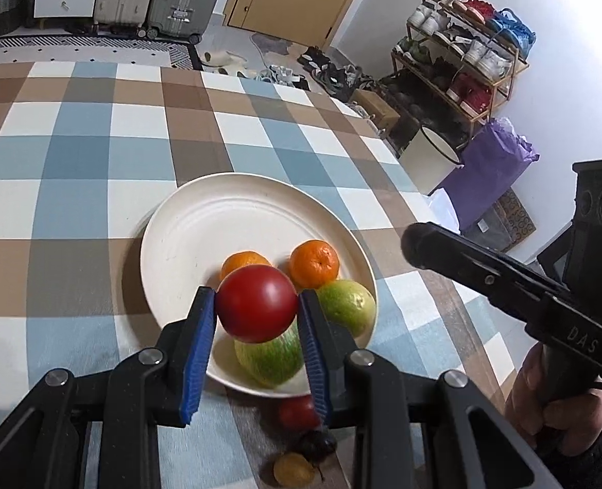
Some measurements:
Quick one: depth of pixel 226,451?
A) 132 mm
B) 294 mm
C) 197 mm
C) 197 mm

Taking 300 mm as the threshold, is pixel 356,212 beyond it from the camera?
A) No
B) Yes
B) Yes

Distance of pixel 99,53 from camera < 2100 mm?
A) No
B) Yes
B) Yes

which one closer to camera, pixel 50,173 or pixel 229,321?
A) pixel 50,173
B) pixel 229,321
B) pixel 229,321

Estimate depth: pixel 364,19.
A) 2382 mm
B) 4614 mm
C) 17306 mm
D) 8936 mm
A) 2382 mm

